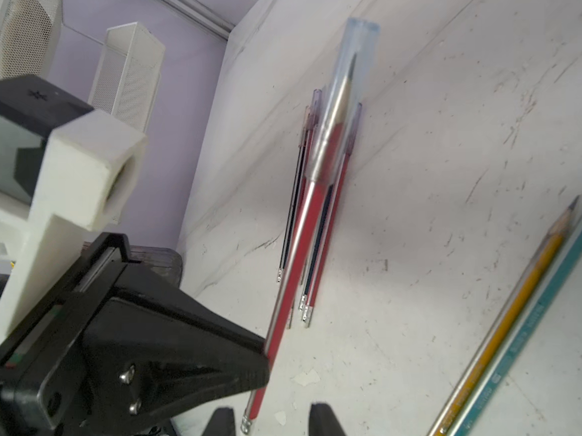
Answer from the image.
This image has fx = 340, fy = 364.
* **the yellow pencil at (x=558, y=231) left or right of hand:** right
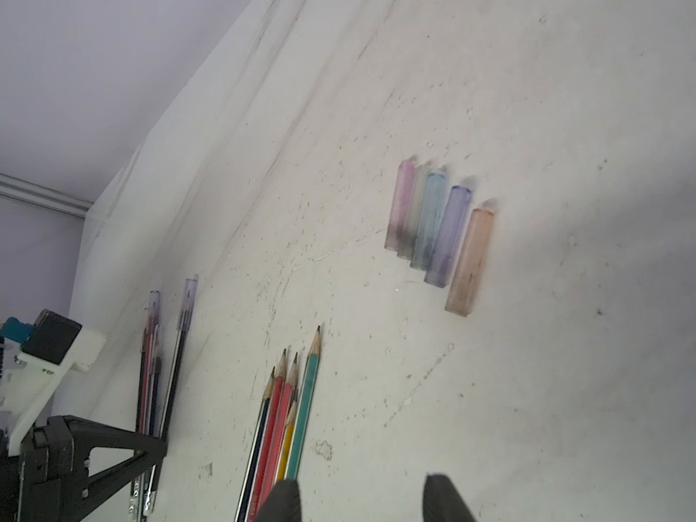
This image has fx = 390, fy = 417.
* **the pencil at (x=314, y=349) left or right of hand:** left
